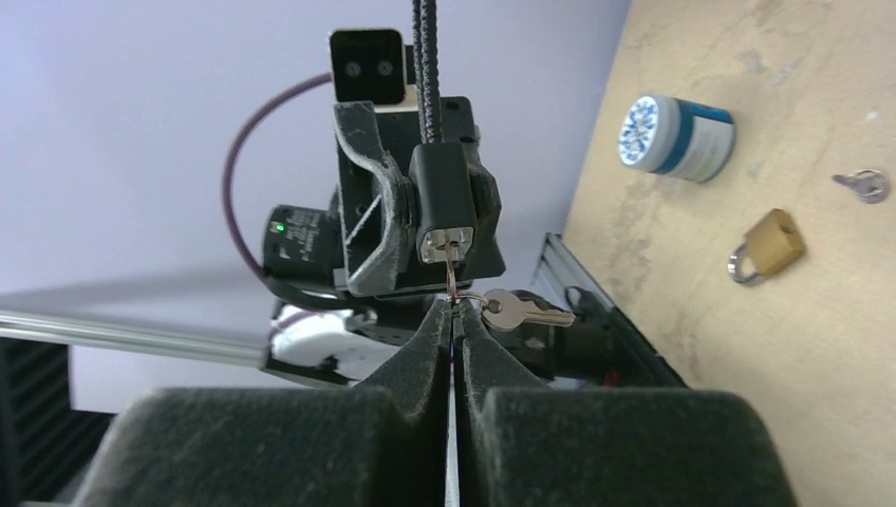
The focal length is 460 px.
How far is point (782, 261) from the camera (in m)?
0.30
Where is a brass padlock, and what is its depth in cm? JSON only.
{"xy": [772, 247], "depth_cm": 30.5}
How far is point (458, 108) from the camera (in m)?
0.24
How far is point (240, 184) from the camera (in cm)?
68.7
